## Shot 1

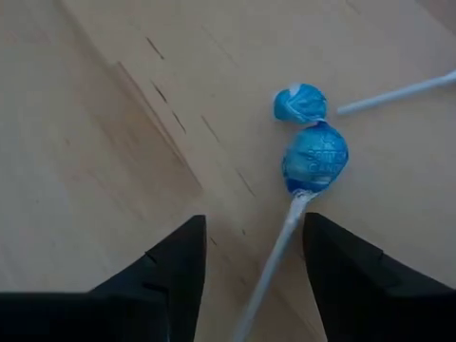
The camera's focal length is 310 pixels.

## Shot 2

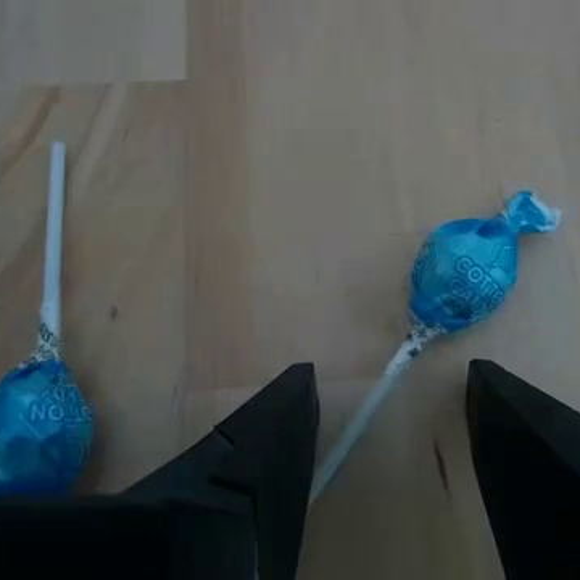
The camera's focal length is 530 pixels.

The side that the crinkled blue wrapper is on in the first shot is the right.
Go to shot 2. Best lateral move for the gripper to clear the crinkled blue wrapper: right.
